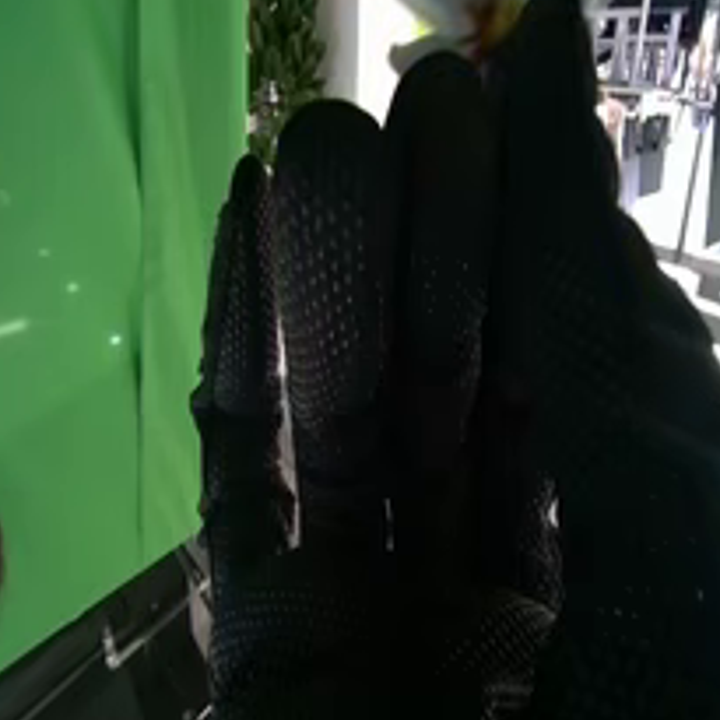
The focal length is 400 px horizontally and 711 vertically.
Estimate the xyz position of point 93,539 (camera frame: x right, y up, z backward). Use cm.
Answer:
(-85.2, -32.2, -128.7)

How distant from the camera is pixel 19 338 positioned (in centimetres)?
104.7

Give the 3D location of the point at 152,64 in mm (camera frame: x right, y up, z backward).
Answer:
(-582, 467, -1124)

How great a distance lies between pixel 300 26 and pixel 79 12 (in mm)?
1709

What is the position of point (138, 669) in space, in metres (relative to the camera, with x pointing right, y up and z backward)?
(-1.351, -1.063, -2.456)

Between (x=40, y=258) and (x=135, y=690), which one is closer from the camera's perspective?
(x=40, y=258)

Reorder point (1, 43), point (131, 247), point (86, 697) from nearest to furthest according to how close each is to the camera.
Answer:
1. point (1, 43)
2. point (131, 247)
3. point (86, 697)

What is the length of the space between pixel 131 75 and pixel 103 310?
0.386 metres

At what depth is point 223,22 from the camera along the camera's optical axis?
4.068 ft

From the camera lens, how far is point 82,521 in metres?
1.252

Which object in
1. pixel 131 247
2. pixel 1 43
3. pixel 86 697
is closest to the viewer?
pixel 1 43

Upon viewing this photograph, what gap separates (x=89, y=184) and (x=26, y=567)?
2.130 ft

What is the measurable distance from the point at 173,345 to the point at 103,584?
50.1cm

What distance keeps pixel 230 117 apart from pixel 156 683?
6.851ft

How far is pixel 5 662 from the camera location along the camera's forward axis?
1166mm

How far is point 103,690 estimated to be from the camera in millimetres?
2379

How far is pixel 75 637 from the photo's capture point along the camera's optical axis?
245.1 centimetres

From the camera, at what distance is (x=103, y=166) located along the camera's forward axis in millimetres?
1093

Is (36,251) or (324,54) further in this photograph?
(324,54)

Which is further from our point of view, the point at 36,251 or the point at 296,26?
the point at 296,26

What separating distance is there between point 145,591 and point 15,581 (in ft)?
5.265

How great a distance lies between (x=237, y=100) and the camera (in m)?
1.316

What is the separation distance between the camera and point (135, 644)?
247.4 centimetres
